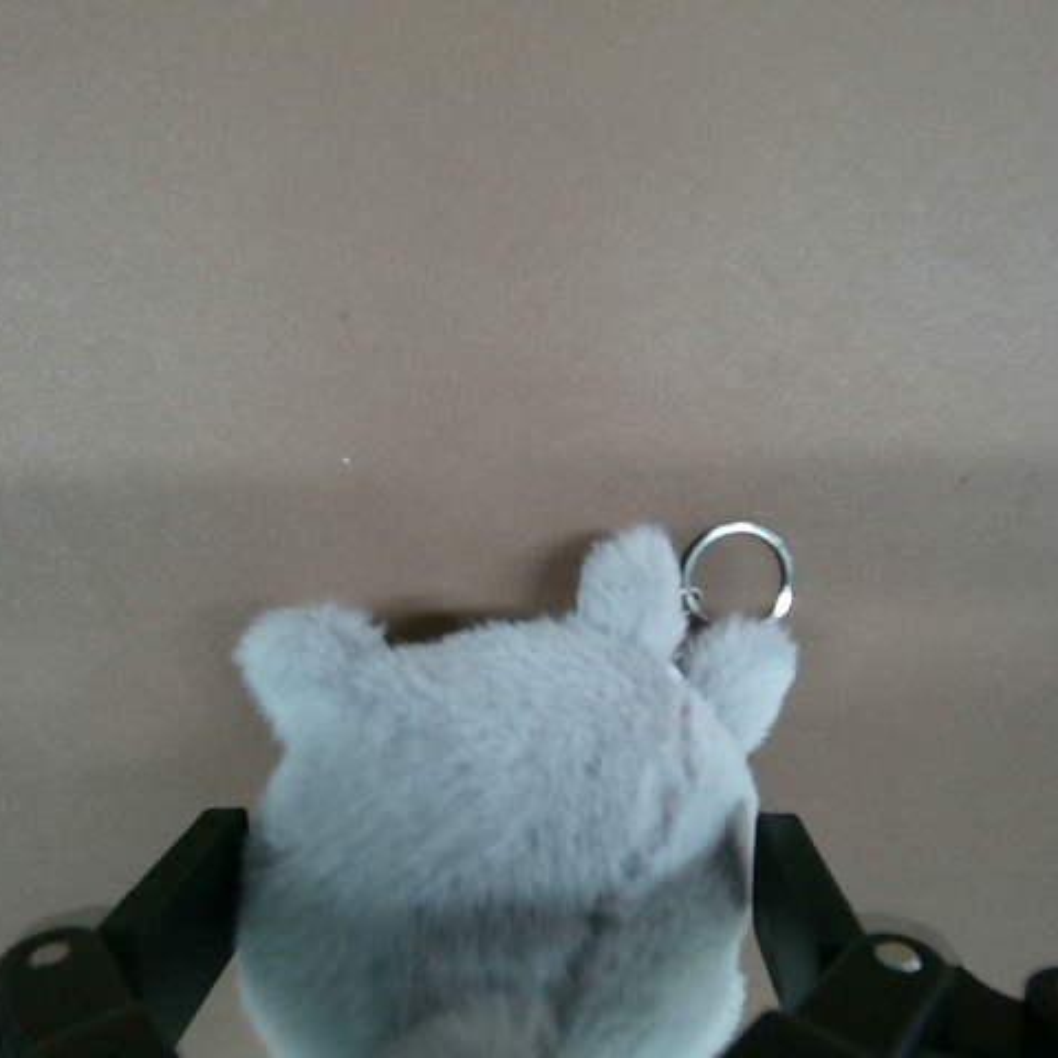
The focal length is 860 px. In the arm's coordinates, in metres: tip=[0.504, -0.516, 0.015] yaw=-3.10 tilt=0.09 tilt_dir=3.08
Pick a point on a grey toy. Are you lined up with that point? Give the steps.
Grey toy: pixel (505, 818)
Where the gripper would land: (502, 861)
Gap right in the picture ~ 0.000 m
Gap up in the picture ~ 0.024 m
Picture right, in the arm's axes = (cos(yaw), sin(yaw)) = (cos(-3.10), sin(-3.10)) = (-0.999, -0.042)
Picture up, in the arm's axes = (-sin(yaw), cos(yaw)) = (0.042, -0.999)
Move = gap right * picture right + gap up * picture up = 0.000 * (-0.999, -0.042) + 0.024 * (0.042, -0.999) = (0.001, -0.024) m
New position = tip + move = (0.504, -0.516) + (0.001, -0.024) = (0.505, -0.540) m
Distance to move = sqrt(0.001**2 + (-0.024)**2) = 0.024 m
Lined up (within 0.02 m)? 0.024 >= 0.02, so no
